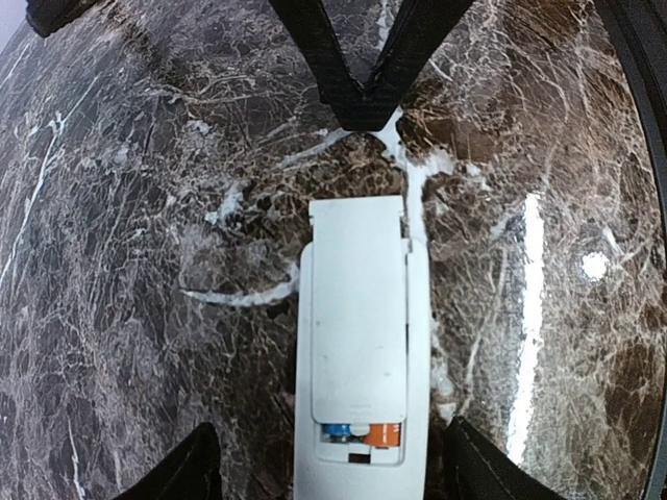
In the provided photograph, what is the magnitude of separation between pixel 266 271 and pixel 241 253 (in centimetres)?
1.3

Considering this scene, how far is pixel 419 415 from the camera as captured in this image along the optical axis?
0.08 m

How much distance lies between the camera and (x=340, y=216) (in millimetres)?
99

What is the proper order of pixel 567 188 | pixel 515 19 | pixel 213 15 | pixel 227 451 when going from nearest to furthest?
pixel 227 451
pixel 567 188
pixel 515 19
pixel 213 15

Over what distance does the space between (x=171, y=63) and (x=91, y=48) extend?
0.407 ft

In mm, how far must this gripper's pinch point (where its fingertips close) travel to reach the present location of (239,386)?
40

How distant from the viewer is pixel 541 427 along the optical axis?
8.8 cm

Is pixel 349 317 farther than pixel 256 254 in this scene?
No

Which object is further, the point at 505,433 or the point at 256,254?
the point at 256,254

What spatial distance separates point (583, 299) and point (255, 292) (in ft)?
0.37

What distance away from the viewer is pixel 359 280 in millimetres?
92

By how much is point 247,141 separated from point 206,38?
8.9cm

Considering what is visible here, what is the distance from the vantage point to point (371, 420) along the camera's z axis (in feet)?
0.27

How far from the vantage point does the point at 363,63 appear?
0.14 metres

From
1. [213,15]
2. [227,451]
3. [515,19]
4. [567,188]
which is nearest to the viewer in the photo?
[227,451]

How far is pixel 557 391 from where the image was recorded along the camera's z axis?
9.0 cm

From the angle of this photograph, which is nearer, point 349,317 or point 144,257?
point 349,317

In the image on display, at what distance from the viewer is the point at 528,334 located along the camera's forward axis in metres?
0.10

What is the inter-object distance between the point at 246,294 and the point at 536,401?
104mm

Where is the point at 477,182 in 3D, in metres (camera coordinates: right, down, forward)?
(0.053, -0.024, 0.114)

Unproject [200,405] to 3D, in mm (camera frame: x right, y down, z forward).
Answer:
(-45, 56, 116)

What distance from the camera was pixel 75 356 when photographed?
137 millimetres

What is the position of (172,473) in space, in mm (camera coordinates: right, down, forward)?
(-33, 48, 62)

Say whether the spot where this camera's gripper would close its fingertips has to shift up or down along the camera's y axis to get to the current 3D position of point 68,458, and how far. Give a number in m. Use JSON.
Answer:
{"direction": "down", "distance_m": 0.049}

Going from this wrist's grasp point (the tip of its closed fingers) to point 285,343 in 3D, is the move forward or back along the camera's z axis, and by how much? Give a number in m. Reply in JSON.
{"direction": "forward", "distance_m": 0.023}

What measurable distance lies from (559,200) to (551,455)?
85 millimetres

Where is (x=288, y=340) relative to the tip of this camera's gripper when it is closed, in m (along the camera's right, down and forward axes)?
(-0.015, -0.025, 0.023)
